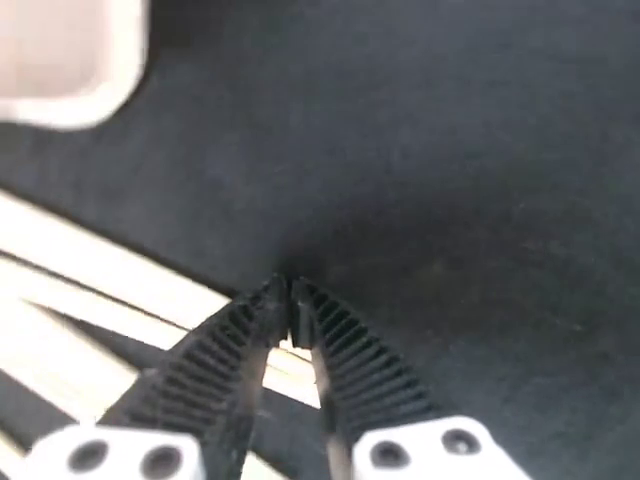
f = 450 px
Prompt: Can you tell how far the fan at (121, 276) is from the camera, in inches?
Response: About 4.6in

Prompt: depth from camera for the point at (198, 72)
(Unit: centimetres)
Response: About 10.1cm

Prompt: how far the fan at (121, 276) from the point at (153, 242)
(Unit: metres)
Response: About 0.013m

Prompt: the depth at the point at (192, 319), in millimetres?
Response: About 119mm

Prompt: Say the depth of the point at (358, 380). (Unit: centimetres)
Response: About 9.3cm

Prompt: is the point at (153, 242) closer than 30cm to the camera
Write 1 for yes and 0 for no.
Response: 1

